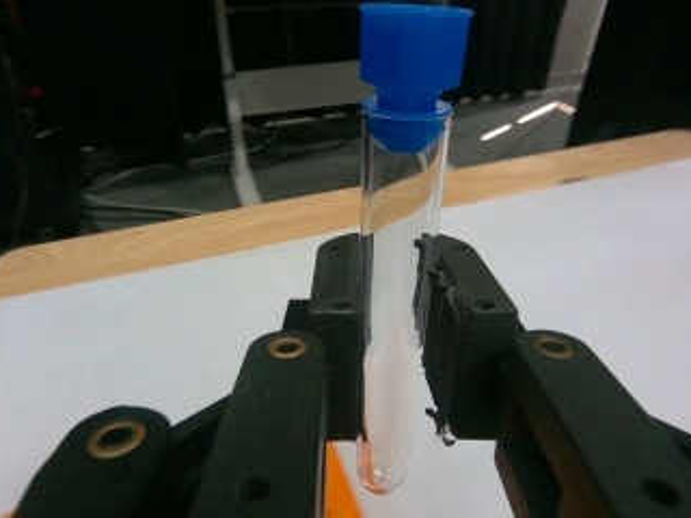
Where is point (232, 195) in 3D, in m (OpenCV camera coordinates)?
(-0.406, -0.228, 1.684)

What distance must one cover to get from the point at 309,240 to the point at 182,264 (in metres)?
0.098

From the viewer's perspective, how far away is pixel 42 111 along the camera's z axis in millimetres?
1607

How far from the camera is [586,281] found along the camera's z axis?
33.3 cm

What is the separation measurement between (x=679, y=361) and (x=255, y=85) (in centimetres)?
156.0

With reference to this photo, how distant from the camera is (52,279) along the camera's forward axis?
362 mm

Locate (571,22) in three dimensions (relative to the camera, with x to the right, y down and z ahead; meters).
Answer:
(1.163, -1.219, 2.397)

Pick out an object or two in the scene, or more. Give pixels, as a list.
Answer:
- clear test tube (404, 216)

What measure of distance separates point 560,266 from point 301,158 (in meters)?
1.642

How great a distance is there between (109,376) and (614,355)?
0.294 m

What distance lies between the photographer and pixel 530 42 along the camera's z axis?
232.0cm

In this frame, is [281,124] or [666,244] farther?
[281,124]

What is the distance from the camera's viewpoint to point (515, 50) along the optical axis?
2.320 meters

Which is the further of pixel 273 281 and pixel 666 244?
pixel 666 244

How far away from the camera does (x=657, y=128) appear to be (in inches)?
47.88

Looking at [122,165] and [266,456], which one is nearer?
[266,456]

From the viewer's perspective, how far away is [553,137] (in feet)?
6.915

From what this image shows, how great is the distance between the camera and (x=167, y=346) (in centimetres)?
28.2
